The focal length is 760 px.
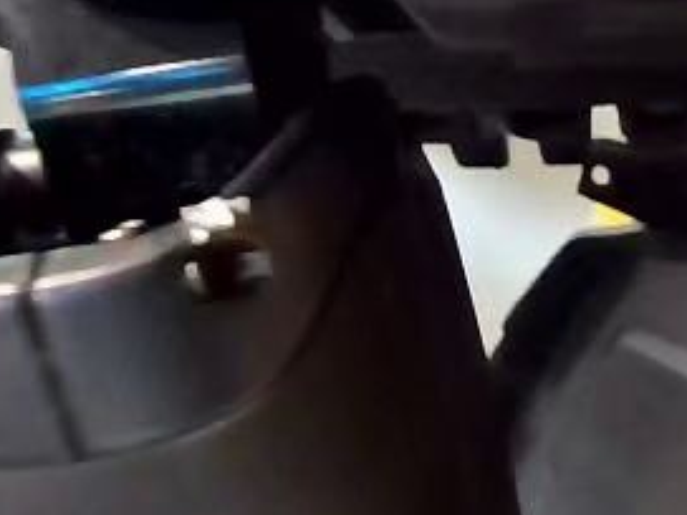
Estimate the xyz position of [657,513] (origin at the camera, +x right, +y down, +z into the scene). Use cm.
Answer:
(4.9, 4.1, 11.5)

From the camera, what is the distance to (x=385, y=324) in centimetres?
6.4

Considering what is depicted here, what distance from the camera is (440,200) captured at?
78 mm

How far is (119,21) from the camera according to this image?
0.216 feet

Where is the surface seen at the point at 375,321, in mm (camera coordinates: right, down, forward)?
(3, 5, 63)

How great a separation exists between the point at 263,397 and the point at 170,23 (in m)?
0.030

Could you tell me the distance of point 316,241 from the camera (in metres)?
0.059

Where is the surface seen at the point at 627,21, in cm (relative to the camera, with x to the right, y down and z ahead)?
(2.1, -1.8, 5.4)

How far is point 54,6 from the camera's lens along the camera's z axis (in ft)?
0.223

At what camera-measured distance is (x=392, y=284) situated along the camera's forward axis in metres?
0.066

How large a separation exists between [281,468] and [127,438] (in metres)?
0.011

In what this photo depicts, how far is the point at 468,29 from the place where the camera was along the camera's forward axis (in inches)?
2.34

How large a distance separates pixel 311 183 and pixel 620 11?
2.7 cm

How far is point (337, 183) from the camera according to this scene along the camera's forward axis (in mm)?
62

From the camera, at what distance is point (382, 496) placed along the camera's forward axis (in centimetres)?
6.2

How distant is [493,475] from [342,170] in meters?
0.036
